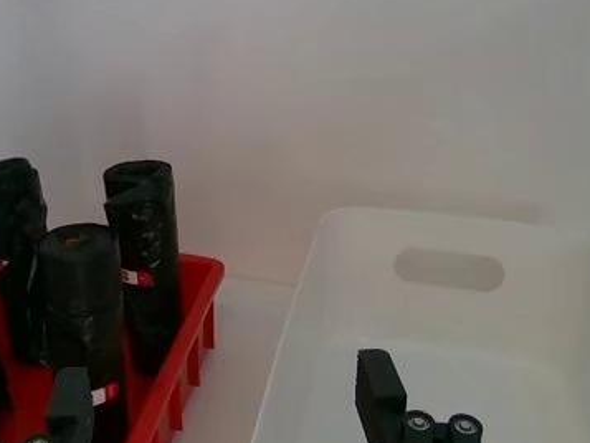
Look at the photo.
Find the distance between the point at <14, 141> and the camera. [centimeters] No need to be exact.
61
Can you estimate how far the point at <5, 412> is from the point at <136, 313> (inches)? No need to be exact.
4
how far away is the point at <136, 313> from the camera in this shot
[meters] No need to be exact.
0.45
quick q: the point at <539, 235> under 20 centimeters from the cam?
No.
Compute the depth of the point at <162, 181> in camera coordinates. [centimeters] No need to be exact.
42
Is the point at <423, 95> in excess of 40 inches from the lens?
No.
